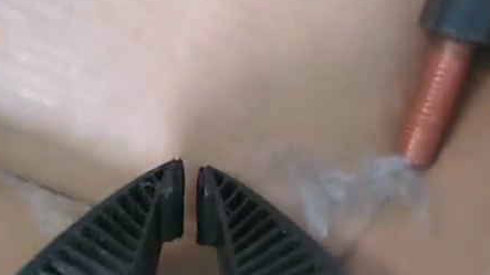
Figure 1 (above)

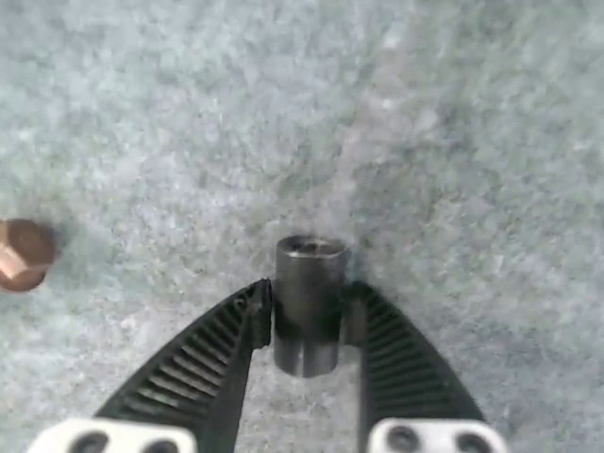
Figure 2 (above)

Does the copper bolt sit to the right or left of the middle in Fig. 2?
Left.

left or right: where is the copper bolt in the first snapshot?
Right.

